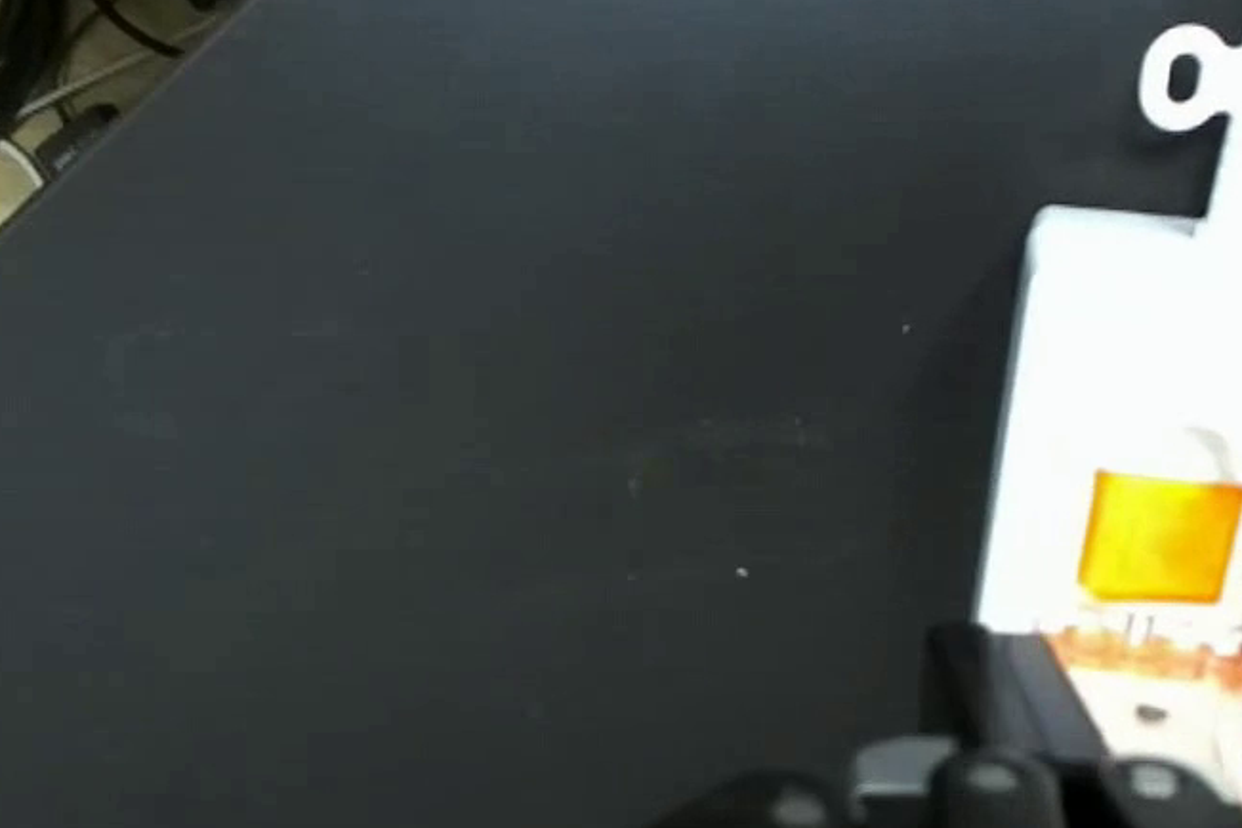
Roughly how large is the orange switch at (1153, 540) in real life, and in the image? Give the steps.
Physical span ≈ 2.1 cm
Edge pixels: (1086, 534), (1233, 549)
Span in the image = sqrt((1233 - 1086)^2 + (549 - 534)^2) = 148 px
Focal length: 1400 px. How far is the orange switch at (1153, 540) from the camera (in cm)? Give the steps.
Depth = focal length * physical span / span in the image = 1400 * 2.1 / 148 = 19.9 cm
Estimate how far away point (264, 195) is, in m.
0.25
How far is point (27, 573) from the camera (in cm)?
29.6
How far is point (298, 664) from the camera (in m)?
0.29
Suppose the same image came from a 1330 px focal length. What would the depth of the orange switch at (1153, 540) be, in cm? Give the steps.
Depth = focal length * physical span / span in the image = 1330 * 2.1 / 148 = 18.9 cm
